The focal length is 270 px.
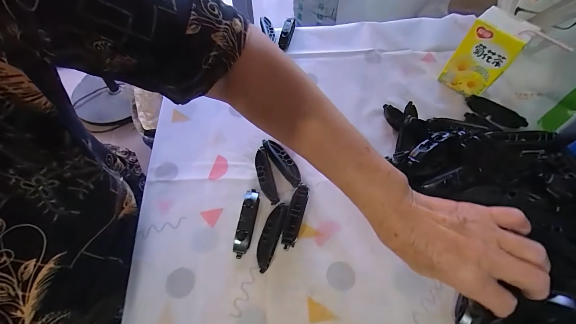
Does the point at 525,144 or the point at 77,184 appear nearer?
the point at 77,184

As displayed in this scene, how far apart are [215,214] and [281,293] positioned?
0.121 meters

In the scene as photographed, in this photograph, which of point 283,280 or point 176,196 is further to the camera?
point 176,196

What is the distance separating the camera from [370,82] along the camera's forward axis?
43.3 centimetres

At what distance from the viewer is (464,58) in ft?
1.271

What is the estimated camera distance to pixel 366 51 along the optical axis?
46.1cm

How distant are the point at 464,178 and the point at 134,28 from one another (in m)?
0.355

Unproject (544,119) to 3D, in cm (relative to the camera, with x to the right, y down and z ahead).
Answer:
(35.7, -5.9, 38.1)

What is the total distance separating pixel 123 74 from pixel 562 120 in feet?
1.746

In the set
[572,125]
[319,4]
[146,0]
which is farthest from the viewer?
[319,4]

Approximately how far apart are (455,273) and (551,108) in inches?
12.34

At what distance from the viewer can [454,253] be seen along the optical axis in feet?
0.741

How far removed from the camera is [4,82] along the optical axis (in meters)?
0.163

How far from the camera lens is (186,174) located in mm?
361

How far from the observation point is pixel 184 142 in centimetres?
38.4

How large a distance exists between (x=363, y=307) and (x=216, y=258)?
17.2 cm

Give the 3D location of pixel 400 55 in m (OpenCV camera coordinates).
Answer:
(0.190, -0.181, 0.458)

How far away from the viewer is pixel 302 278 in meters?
0.306

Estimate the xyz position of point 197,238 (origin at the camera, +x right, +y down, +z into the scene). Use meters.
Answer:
(-0.110, 0.092, 0.323)

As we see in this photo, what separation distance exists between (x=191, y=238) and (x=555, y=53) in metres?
0.533

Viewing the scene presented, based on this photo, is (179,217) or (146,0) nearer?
(146,0)

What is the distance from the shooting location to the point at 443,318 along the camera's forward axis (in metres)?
0.287

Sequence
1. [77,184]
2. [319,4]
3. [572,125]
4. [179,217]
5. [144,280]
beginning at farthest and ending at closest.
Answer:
[319,4], [572,125], [179,217], [144,280], [77,184]
